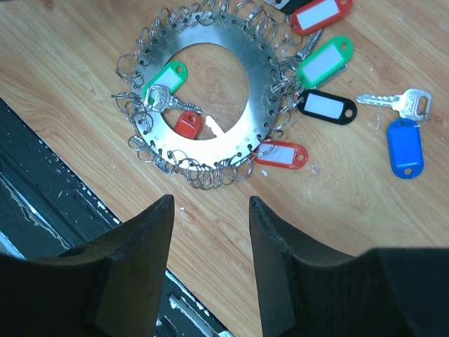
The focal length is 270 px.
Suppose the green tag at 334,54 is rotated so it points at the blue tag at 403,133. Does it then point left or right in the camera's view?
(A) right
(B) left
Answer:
A
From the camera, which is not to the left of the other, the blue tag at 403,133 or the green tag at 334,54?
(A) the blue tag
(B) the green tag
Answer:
A
